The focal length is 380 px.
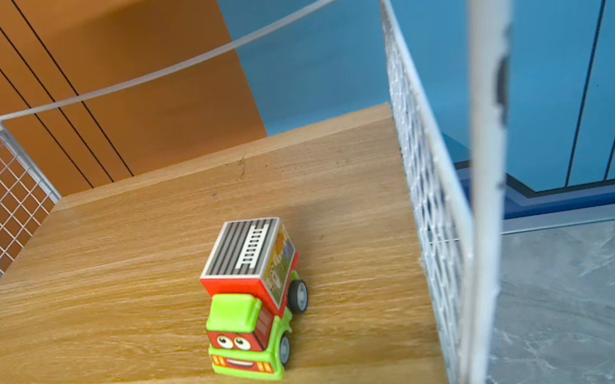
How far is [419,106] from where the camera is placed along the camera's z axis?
11.8 cm

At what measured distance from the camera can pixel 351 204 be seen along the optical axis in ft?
0.652

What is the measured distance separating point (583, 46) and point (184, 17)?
37.5 centimetres

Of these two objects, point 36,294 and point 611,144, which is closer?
point 36,294

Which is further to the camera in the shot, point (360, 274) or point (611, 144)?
point (611, 144)

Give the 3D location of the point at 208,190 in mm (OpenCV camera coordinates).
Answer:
(-68, -1, 253)

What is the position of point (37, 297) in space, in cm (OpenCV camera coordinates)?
(-17.4, 6.3, 22.3)

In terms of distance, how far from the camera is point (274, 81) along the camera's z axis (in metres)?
0.418

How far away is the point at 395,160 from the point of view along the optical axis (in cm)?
21.3

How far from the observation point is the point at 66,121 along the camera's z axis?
0.459 metres

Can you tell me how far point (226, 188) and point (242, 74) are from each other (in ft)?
0.666

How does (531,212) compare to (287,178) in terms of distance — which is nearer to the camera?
(287,178)

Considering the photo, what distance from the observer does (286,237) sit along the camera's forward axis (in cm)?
15.2

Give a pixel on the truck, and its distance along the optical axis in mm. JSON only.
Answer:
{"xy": [249, 306], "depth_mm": 129}

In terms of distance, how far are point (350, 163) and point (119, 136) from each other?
36.5 cm

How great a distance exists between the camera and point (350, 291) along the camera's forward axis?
0.517ft

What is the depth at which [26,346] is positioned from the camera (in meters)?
0.193

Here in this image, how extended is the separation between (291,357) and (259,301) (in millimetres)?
28
